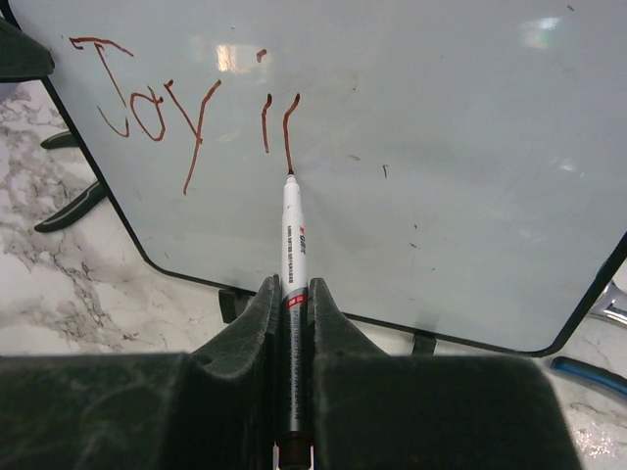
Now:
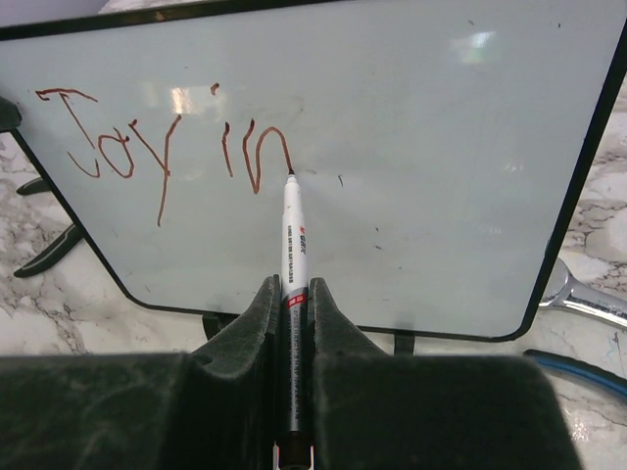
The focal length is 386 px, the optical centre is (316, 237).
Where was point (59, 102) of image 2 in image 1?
[93, 52]
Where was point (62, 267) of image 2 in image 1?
[82, 226]
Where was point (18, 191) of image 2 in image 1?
[42, 144]
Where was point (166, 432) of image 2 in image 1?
on the gripper
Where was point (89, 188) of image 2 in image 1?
[117, 147]
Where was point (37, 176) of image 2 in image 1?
[63, 130]
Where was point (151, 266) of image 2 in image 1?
[172, 235]
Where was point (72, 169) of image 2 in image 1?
[101, 128]
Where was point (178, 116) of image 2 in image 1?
[218, 80]
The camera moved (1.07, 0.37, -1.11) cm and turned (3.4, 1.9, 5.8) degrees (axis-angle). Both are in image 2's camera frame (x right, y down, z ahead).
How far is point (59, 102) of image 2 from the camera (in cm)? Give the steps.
Match in image 1: (93, 52)
Lens distortion: small
With the camera's turn undone = (93, 52) rotated by (-3.4, -1.9, -5.8) degrees = (65, 100)
Shift in x = 65 - 59 = 6 px, too small to triangulate
Depth by eye ~ 19.7 cm
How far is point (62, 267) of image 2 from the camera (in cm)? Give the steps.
Match in image 1: (82, 226)
Lens distortion: small
With the camera's turn undone = (82, 226) rotated by (-3.4, -1.9, -5.8) degrees = (65, 274)
Shift in y = 274 - 267 = 7 px, too small to triangulate
Depth by eye ~ 37.9 cm
